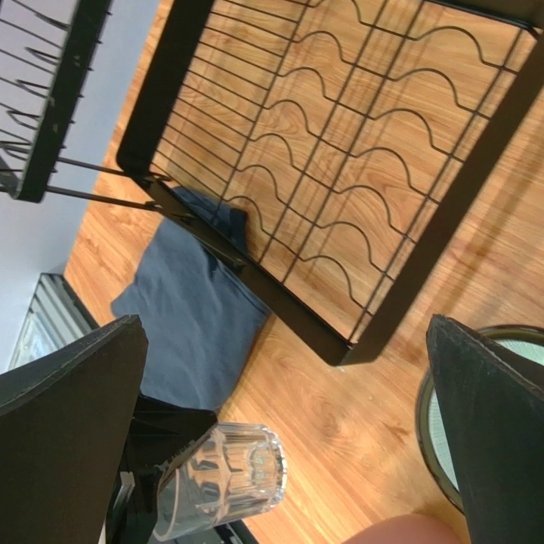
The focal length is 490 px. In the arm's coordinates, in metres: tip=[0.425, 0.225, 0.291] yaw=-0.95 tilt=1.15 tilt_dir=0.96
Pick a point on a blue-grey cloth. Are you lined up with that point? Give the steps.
Blue-grey cloth: at (203, 314)
Where the gripper would land if lowered vertically: (511, 336)
Offset right in the picture ≈ -0.295 m
Offset up in the picture ≈ 0.029 m
Picture right, in the arm's axes = (cos(yaw), sin(yaw)) = (cos(-0.95), sin(-0.95)) = (0.582, -0.813)
Picture up, in the arm's axes = (-sin(yaw), cos(yaw)) = (0.813, 0.582)
Move = offset right × picture right + offset up × picture up = -0.295 × (0.582, -0.813) + 0.029 × (0.813, 0.582) = (-0.148, 0.257) m
Target = tip + move = (0.425, 0.225) + (-0.148, 0.257) = (0.277, 0.482) m
Length of the move = √((-0.148)² + 0.257²) = 0.297 m
Lined up (within 0.02 m)? 0.297 ≥ 0.02, so no
